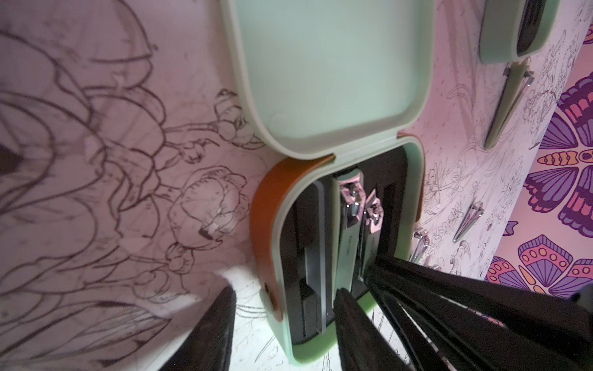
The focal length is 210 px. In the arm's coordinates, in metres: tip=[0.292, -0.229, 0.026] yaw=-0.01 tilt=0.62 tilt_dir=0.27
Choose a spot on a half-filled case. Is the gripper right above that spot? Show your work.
Half-filled case: pixel (332, 62)
Where the gripper would land: (286, 299)
Gap right in the picture ≈ 0.019 m
Gap up in the picture ≈ 0.093 m
Picture right, in the arm's axes = (cos(yaw), sin(yaw)) = (cos(-0.01), sin(-0.01)) = (1.000, -0.010)
Picture up, in the arm's axes = (-sin(yaw), cos(yaw)) = (0.010, 1.000)
Move = gap right × picture right + gap up × picture up = 0.019 × (1.000, -0.010) + 0.093 × (0.010, 1.000) = (0.020, 0.093) m
Goal = tip + move = (0.292, -0.229) + (0.020, 0.093) = (0.312, -0.136) m
Length of the move = √(0.020² + 0.093²) = 0.095 m
Lined up (within 0.02 m)? 0.095 ≥ 0.02, so no
